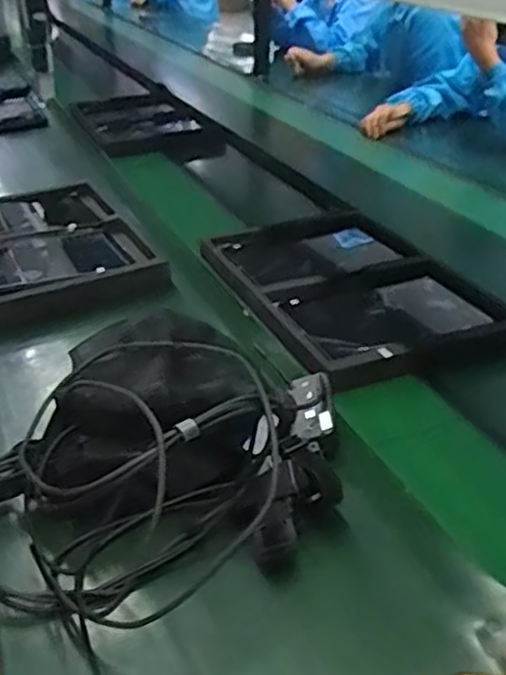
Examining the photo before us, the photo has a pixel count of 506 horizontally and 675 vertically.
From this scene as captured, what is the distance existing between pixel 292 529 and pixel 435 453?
0.750ft

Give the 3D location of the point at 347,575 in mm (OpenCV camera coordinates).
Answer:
(81, 204, 581)

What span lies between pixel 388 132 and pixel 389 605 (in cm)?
138.8

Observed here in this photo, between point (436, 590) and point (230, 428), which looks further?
point (230, 428)

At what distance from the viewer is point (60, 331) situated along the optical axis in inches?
37.14

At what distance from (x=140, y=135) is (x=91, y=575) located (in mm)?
1244

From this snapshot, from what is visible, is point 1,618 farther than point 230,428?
No

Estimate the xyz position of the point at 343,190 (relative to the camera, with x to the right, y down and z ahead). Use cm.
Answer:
(23.3, -37.7, 185.2)

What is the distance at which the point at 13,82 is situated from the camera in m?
2.157

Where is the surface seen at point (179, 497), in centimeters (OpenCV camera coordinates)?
(-7.0, 15.3, 64.4)

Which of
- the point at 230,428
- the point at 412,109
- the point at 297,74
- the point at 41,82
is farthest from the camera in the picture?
the point at 297,74

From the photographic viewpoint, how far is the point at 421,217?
184.4 cm

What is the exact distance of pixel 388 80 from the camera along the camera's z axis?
2168 millimetres

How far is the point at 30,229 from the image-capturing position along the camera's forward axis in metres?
1.163

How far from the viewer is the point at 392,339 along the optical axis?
86.5cm

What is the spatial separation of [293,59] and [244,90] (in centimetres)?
18.0

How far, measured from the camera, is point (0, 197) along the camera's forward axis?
1283 mm

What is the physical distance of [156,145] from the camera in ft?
5.235

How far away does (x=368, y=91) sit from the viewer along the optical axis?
2224 millimetres

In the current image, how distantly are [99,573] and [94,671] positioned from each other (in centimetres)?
8.2

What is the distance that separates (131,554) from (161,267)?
20.04 inches

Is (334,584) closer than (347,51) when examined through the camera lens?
Yes

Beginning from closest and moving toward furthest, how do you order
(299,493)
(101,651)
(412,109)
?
1. (101,651)
2. (299,493)
3. (412,109)
